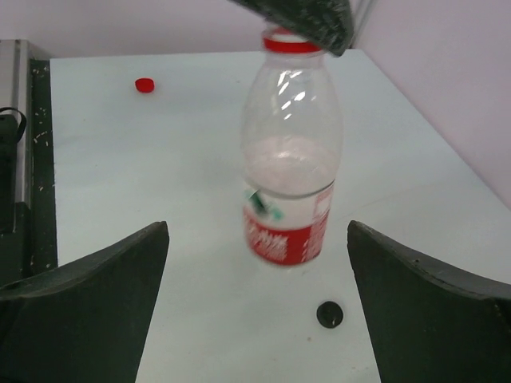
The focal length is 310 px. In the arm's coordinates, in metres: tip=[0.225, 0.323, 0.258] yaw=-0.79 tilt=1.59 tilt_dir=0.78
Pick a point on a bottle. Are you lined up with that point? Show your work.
Bottle: pixel (257, 231)
Going straight down, the gripper lands at: (214, 351)
Gap right in the picture ≈ 0.008 m
Gap up in the picture ≈ 0.027 m
Picture right, in the arm's axes = (cos(yaw), sin(yaw)) = (cos(-0.79), sin(-0.79)) = (0.704, -0.710)
Picture up, in the arm's axes = (-sin(yaw), cos(yaw)) = (0.710, 0.704)
Move = gap right × picture right + gap up × picture up = 0.008 × (0.704, -0.710) + 0.027 × (0.710, 0.704) = (0.025, 0.013) m
Target = tip + move = (0.225, 0.323) + (0.025, 0.013) = (0.250, 0.336) m
Length of the move = √(0.025² + 0.013²) = 0.028 m
Lined up (within 0.02 m)? 0.028 ≥ 0.02, so no
